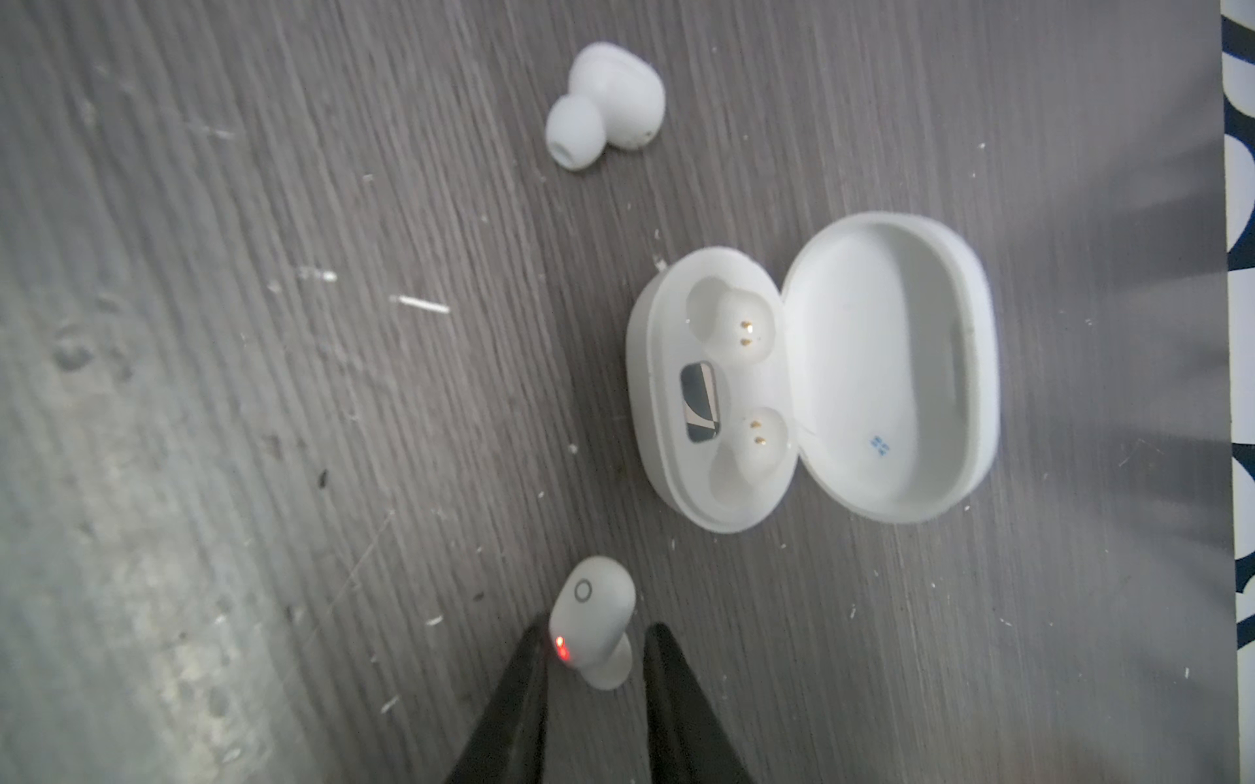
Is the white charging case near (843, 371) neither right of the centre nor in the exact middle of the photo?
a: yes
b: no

b

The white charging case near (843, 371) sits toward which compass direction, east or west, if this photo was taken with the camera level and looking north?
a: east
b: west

a

